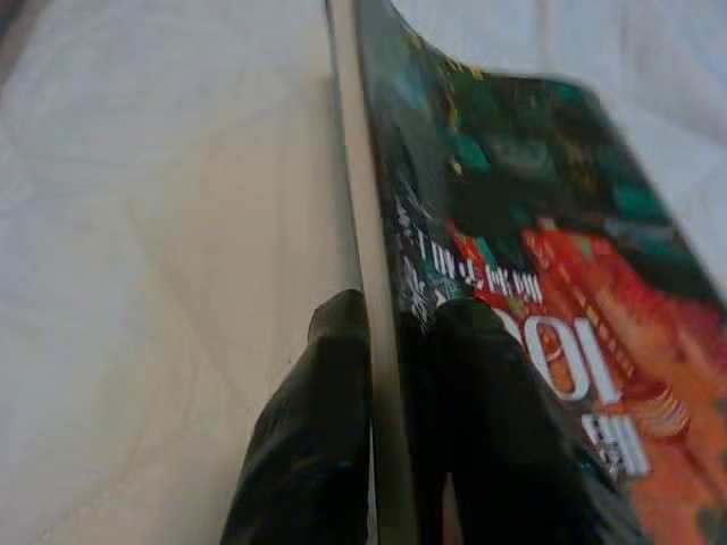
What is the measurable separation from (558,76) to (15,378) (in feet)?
0.76

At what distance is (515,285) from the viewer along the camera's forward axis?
133mm

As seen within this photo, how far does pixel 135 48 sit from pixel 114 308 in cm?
13.5

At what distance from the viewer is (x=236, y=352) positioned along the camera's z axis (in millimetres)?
134

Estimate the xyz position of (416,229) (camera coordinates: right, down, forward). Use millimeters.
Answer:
(12, -10, 113)

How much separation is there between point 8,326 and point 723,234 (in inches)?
9.01

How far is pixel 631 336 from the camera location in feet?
0.43

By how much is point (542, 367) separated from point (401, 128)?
75 mm

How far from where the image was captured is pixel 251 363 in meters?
0.13

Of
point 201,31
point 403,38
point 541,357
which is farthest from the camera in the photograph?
point 201,31

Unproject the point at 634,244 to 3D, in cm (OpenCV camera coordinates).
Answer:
(9.1, -0.9, 15.4)

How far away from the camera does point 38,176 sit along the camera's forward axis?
16.8 centimetres

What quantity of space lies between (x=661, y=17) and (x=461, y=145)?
15.9cm

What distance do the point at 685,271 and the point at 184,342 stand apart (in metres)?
0.16

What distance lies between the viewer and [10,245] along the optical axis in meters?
0.15

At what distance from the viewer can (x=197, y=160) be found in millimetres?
172

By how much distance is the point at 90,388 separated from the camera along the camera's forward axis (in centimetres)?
12.7

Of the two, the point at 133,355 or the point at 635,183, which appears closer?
the point at 133,355

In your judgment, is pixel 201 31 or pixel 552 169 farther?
pixel 201 31

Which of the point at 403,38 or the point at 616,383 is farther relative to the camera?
the point at 403,38

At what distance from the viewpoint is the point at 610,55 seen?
0.21 m

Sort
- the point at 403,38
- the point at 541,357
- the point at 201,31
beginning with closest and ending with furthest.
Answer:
the point at 541,357 < the point at 403,38 < the point at 201,31

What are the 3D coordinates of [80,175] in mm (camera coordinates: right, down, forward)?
(-105, -36, 168)
